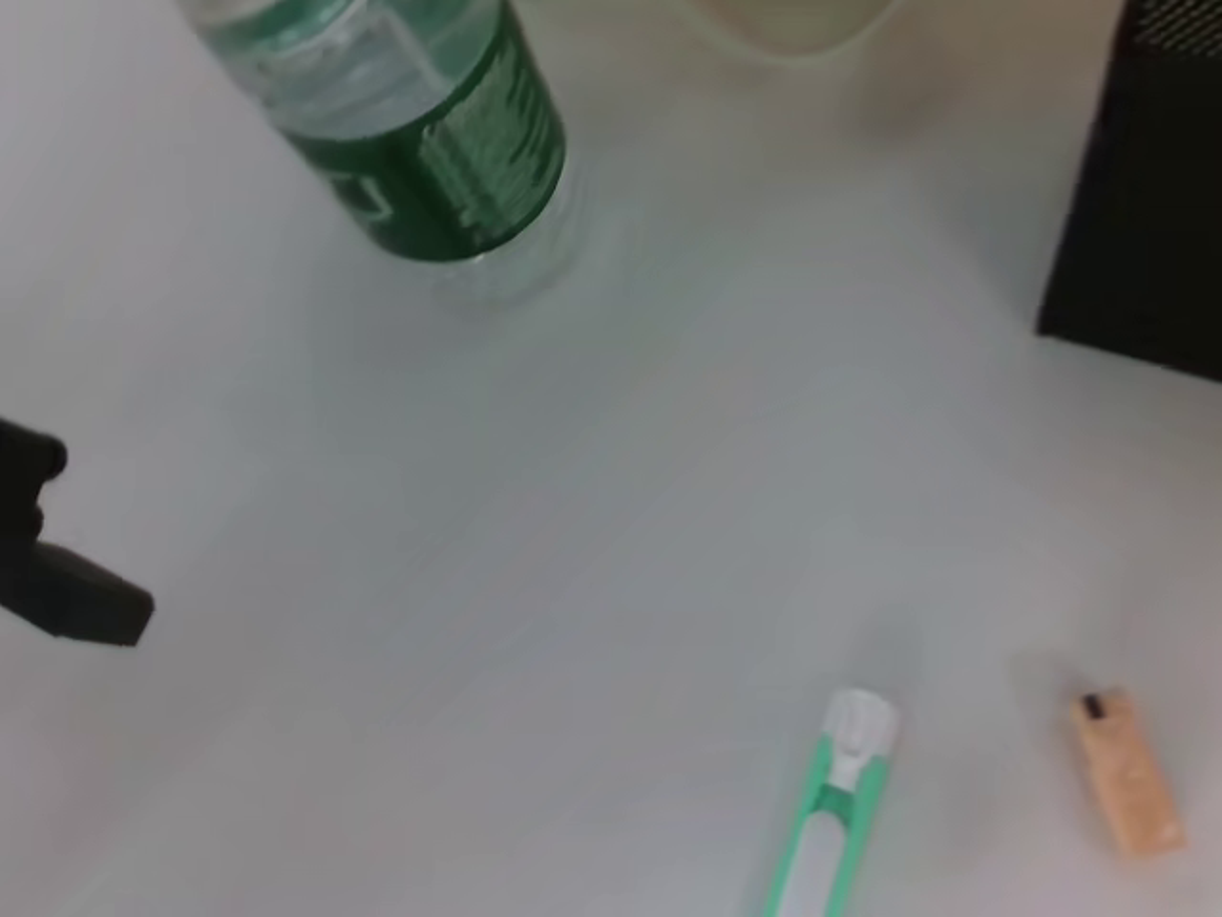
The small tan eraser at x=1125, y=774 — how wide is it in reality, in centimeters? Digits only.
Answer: 1.3
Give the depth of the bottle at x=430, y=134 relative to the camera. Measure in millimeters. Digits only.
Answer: 243
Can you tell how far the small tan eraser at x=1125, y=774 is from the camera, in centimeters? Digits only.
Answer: 22.5
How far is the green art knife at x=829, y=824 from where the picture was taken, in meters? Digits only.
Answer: 0.240
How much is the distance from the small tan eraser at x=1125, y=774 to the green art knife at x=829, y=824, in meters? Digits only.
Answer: 0.058
